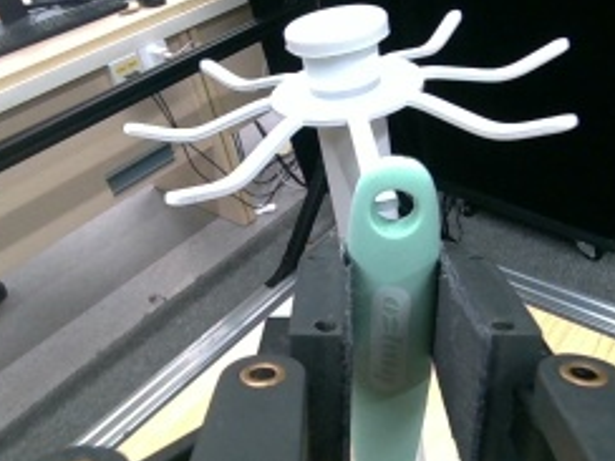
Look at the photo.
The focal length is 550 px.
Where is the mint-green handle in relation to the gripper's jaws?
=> Between the gripper's jaws
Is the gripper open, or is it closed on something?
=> The gripper is closed on an object held between its jaws.
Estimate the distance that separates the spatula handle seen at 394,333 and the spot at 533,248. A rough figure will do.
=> 1.6 m.
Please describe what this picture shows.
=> A dark robotic gripper holds a mint-green handle with a hole at its end in front of a white rack with several curved arms, with a carpeted floor and a desk in the background.
